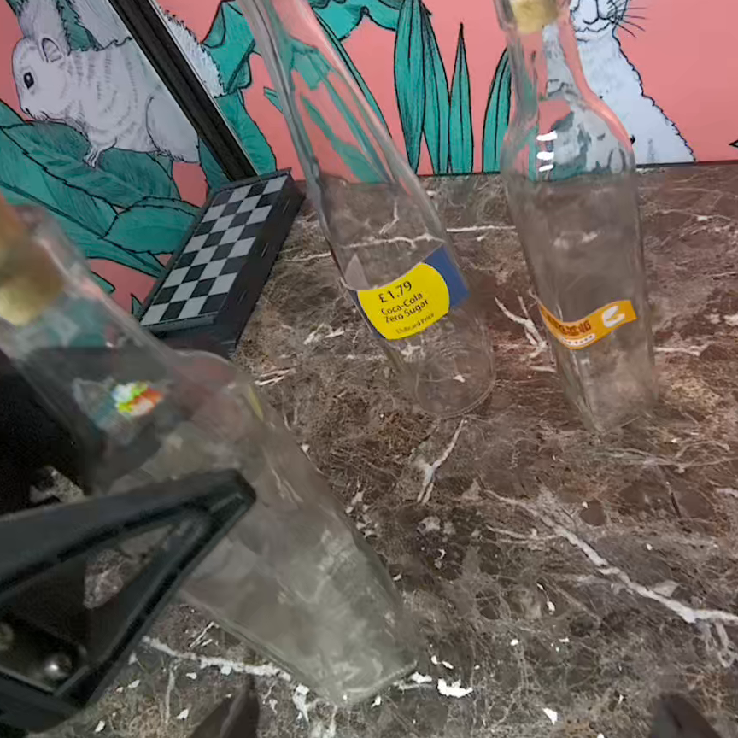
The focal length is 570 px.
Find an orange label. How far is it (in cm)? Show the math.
Position in the image: (576, 334)
Edge pixels: (547, 327), (626, 323)
Span in pixels = sqrt((626 - 547)**2 + (327 - 323)**2) = 79 px
Actual span ~ 4.3 cm
Depth = focal length * actual span / span in pixels = 570 * 4.3 / 79 = 31.0 cm
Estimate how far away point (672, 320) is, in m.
0.429
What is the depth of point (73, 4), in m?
0.648
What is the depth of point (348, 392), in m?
0.504
